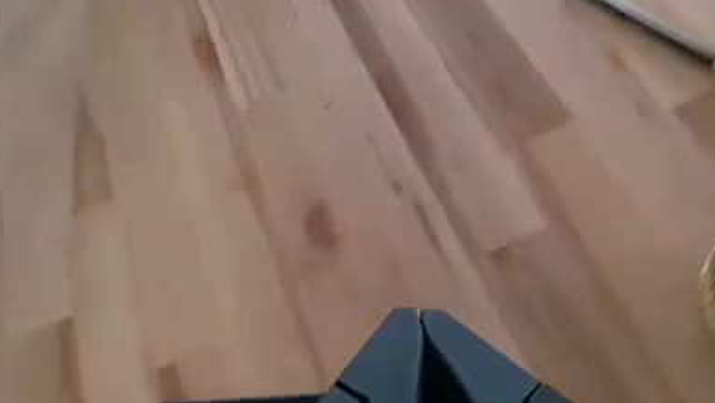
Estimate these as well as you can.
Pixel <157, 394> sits thirty-one centimetres from the camera.
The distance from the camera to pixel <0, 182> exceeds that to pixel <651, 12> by eight centimetres.
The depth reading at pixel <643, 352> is twenty-six centimetres.
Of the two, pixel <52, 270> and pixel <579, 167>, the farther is pixel <52, 270>.
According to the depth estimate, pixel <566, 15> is thirty-six centimetres from the camera.
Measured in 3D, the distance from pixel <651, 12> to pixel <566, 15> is five centimetres.
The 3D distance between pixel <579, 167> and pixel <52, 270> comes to thirty-two centimetres.
